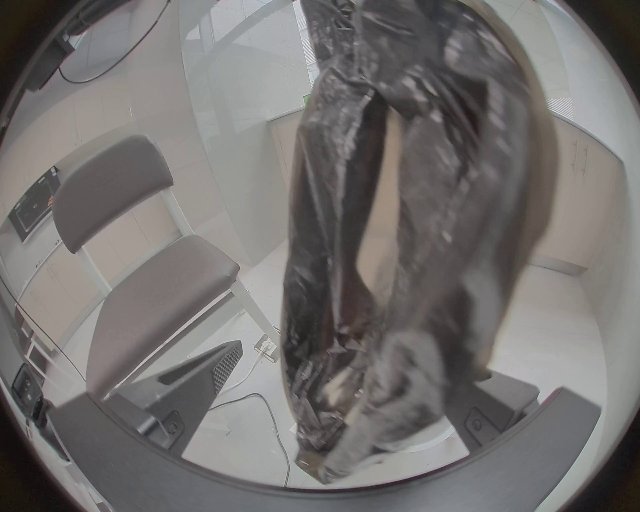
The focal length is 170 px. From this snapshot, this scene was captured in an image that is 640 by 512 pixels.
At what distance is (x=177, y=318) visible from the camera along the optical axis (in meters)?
0.204
